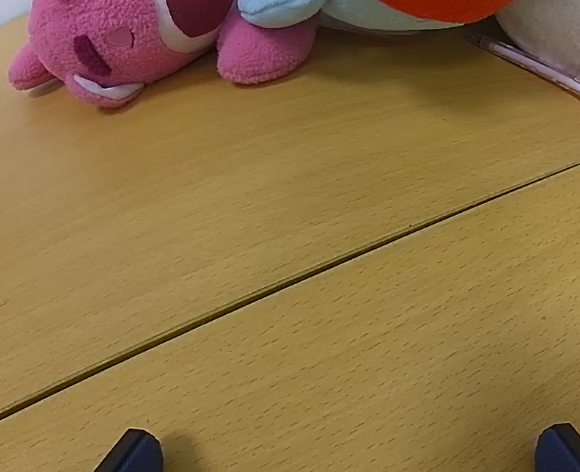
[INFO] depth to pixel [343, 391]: 119 mm.
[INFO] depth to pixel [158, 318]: 145 mm.
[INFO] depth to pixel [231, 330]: 138 mm.
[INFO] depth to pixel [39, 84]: 304 mm.
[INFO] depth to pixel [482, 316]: 131 mm.
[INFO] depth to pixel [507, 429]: 104 mm.
